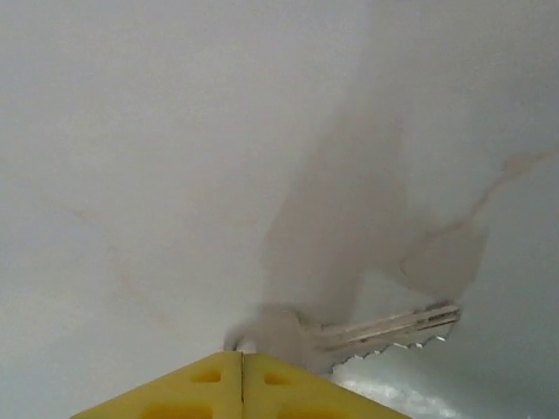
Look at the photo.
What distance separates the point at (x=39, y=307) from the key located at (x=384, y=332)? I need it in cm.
12.4cm.
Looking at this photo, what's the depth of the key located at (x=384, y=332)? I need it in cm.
10.6cm.
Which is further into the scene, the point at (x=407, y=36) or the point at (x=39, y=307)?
The point at (x=39, y=307).
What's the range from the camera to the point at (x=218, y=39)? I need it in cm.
11.4cm.
